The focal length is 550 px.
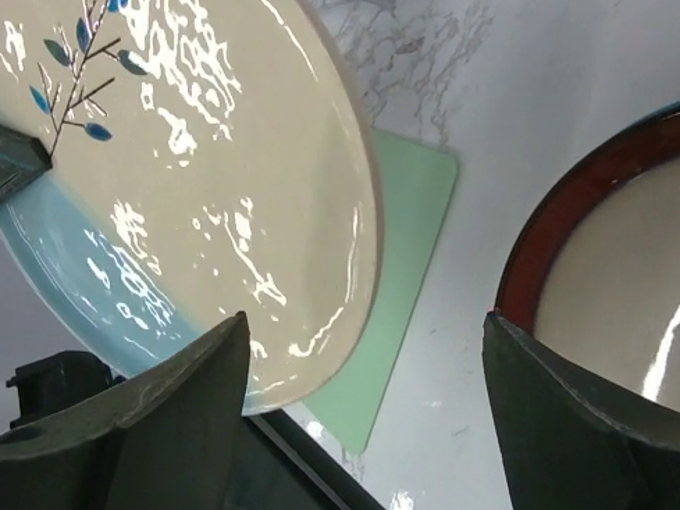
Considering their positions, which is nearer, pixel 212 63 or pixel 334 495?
pixel 212 63

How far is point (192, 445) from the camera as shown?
10.3 centimetres

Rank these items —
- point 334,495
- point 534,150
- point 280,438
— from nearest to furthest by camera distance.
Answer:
point 534,150 < point 334,495 < point 280,438

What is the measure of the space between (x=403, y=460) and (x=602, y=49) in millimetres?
265

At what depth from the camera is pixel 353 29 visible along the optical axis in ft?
1.370

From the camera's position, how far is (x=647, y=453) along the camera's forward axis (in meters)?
0.059

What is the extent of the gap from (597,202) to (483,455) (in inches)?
6.08

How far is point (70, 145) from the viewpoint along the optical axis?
0.739 feet

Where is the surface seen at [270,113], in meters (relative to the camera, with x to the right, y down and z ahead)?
(-0.021, -0.043, 0.166)

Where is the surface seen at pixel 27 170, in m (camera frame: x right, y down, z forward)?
(-0.133, -0.036, 0.237)

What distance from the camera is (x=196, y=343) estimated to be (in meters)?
0.121

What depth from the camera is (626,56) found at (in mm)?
253

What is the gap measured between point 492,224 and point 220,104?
18.3cm

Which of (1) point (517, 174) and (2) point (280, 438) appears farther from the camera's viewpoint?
(2) point (280, 438)

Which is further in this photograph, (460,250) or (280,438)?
(280,438)

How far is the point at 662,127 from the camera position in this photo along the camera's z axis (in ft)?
0.686

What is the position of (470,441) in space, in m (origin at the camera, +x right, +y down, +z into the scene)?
(0.075, 0.107, 0.308)

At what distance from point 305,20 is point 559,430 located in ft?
0.392

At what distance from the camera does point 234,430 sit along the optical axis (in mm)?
132

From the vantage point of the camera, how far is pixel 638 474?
0.061 metres

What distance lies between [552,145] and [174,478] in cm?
25.2

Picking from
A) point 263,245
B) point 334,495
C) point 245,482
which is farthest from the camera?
point 245,482

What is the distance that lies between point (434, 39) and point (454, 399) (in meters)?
0.229
